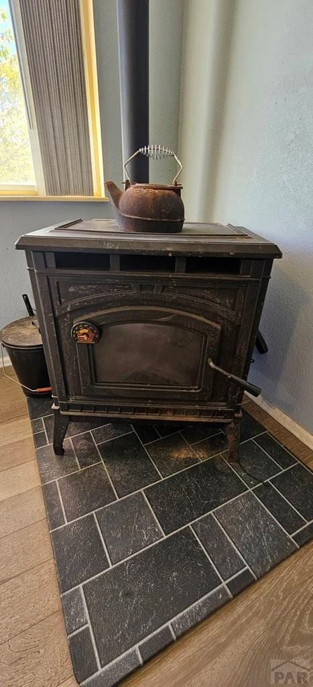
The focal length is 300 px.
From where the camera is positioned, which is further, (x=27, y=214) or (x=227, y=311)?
(x=27, y=214)

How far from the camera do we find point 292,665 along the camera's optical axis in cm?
72

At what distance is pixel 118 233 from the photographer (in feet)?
3.14

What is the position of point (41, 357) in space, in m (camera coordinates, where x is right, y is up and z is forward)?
(-0.56, -0.07, 1.45)

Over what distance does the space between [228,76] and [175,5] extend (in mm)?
532

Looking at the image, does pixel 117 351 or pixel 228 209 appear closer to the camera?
pixel 117 351

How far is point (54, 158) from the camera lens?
1507mm

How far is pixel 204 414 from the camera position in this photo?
111 cm

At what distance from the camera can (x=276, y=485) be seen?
44.8 inches

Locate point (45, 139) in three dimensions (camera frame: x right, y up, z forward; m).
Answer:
(-0.55, 1.01, 1.47)

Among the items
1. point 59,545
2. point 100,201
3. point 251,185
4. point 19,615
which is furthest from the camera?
point 100,201

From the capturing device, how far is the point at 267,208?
4.26 ft

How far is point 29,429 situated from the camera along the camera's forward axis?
138 cm

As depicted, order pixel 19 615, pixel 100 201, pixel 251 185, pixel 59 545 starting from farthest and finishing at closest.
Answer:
1. pixel 100 201
2. pixel 251 185
3. pixel 59 545
4. pixel 19 615

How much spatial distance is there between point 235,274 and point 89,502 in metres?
0.92

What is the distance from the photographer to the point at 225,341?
0.97m

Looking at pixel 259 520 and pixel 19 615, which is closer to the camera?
pixel 19 615

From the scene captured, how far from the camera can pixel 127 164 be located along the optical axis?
52.0 inches

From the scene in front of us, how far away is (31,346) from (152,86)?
1.48m

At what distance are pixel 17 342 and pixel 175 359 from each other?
0.83 meters

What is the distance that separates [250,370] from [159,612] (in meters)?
1.12

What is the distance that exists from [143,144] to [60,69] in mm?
568

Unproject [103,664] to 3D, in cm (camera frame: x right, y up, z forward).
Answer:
(-12, -76, 70)
